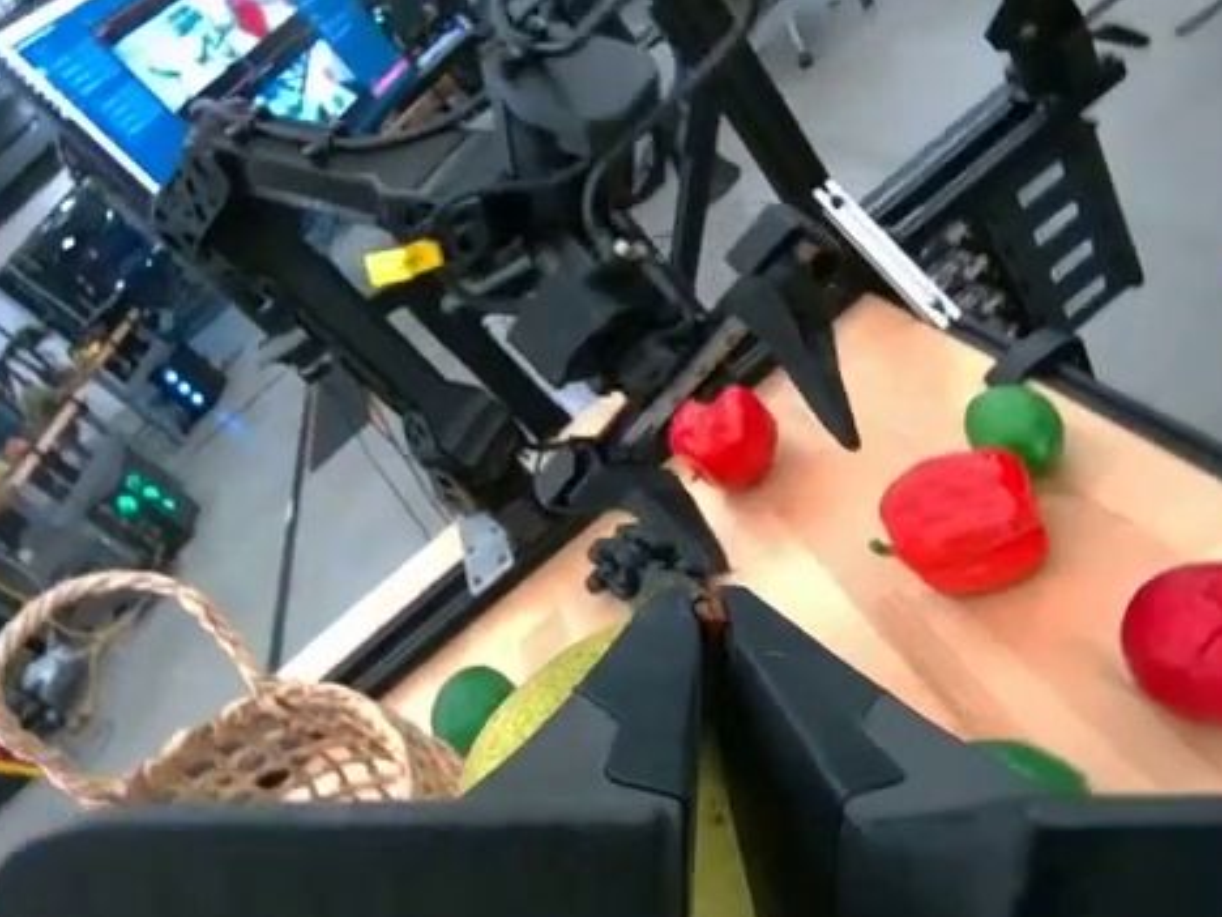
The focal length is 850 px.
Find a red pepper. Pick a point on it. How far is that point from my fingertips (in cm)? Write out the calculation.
Where the fingertips would meet: at (717, 621), depth ≈ 11.0 cm
Red pepper: at (959, 505), depth ≈ 45.1 cm
Forward = object depth − fingertip depth = 45.1 − 11.0 = 34.1 cm
Right of the fingertips ≈ 16.1 cm
Down from the fingertips ≈ -0.2 cm
Distance = √(forward² + right² + down²) = √(34.1² + 16.1² + (-0.2)²) = 37.7 cm
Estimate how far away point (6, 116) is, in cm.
471.1
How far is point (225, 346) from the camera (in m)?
5.810
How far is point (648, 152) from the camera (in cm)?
39.5
